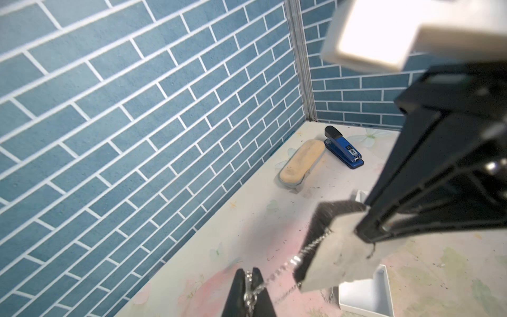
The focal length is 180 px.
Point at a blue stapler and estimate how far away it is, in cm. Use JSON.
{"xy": [338, 145], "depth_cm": 52.1}
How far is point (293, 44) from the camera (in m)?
0.646
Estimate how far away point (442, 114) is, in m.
0.091
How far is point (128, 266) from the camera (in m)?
0.485
